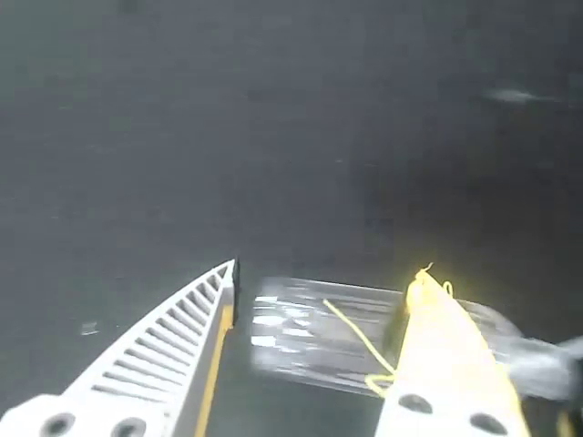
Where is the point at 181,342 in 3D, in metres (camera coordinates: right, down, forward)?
(-0.023, 0.030, 0.096)

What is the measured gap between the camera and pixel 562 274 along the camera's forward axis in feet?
0.511

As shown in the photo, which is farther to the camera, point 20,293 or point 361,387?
point 20,293

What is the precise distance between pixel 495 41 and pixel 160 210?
0.540 feet

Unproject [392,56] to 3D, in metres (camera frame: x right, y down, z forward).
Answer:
(0.046, -0.066, 0.174)

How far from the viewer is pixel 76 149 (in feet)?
0.719

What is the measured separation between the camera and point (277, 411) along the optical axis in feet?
0.636

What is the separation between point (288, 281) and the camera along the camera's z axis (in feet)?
0.624

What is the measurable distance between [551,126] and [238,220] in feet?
0.440

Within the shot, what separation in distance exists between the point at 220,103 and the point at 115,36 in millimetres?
67

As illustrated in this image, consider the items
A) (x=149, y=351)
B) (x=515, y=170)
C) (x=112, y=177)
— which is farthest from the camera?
(x=112, y=177)

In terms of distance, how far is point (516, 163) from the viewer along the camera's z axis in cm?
16.1

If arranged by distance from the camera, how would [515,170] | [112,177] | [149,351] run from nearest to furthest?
[149,351]
[515,170]
[112,177]

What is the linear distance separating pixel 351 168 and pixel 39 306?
18.7cm

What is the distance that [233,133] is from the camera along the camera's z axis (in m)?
0.195

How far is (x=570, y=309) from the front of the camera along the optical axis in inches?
6.11

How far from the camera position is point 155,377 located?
8.5 centimetres

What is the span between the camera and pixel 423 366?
0.286 feet

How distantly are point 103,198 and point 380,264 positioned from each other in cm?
14.4

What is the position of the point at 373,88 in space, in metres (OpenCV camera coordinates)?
(0.039, -0.053, 0.176)

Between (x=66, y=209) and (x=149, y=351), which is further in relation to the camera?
(x=66, y=209)

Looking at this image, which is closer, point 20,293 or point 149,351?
point 149,351
